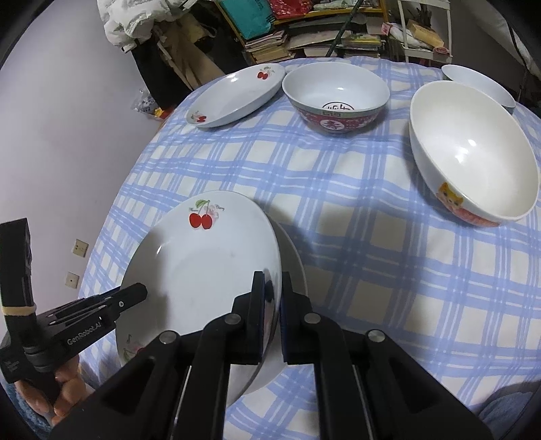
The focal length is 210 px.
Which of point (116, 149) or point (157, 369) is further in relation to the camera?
point (116, 149)

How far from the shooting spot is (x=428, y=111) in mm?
125

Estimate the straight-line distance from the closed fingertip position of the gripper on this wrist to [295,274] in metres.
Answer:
0.016

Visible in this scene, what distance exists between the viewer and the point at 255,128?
0.249m

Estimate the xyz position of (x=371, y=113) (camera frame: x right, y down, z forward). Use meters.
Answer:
(0.092, -0.100, 0.154)

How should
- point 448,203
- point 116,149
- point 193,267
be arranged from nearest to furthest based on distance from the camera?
point 448,203, point 193,267, point 116,149

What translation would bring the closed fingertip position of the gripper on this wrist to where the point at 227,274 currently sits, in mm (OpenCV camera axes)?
(-33, 1, 24)

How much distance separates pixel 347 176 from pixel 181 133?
0.312 metres

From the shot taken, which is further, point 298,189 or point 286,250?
point 298,189

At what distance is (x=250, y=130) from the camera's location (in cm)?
25.3

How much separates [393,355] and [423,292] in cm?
10.0

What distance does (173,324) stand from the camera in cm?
15.3

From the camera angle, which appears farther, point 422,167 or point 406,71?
point 406,71

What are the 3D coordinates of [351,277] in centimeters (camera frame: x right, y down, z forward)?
(6.2, 4.0, 14.7)

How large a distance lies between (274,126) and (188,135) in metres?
0.175

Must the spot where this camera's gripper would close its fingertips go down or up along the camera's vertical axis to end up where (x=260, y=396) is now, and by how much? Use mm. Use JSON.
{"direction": "down", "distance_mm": 110}

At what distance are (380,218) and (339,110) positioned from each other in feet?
0.319

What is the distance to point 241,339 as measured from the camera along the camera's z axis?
71 mm

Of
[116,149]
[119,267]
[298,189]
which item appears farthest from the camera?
[116,149]

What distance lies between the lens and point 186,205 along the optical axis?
18.8 centimetres

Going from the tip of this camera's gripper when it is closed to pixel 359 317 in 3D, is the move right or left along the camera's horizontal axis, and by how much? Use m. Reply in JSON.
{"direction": "right", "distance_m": 0.065}

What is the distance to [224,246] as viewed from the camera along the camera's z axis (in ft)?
0.542

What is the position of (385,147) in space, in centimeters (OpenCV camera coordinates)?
(11.1, -7.5, 16.9)

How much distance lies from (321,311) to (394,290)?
0.191 feet

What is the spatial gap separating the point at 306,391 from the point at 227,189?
0.215 metres

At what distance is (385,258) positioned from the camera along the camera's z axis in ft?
0.465

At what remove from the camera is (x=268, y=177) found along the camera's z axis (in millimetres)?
212
